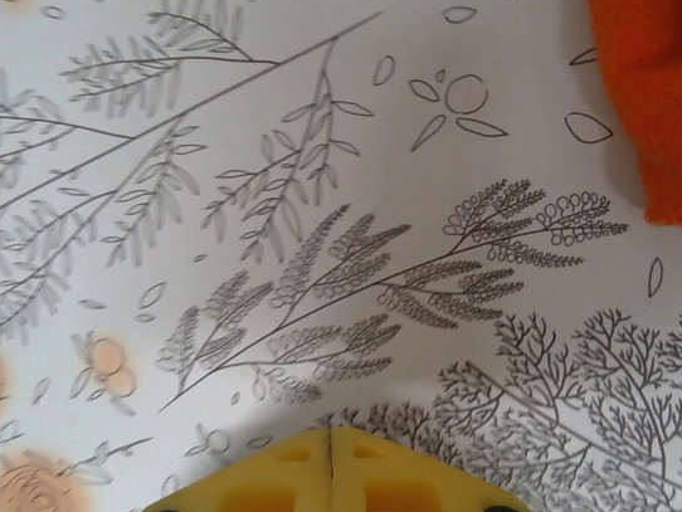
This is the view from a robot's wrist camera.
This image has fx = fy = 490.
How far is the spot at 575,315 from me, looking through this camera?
3.9 inches
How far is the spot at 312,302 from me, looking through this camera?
4.4 inches
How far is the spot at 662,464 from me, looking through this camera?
3.9 inches
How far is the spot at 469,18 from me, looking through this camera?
3.9 inches
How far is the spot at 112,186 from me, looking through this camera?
4.7 inches
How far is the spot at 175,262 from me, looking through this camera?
4.6 inches
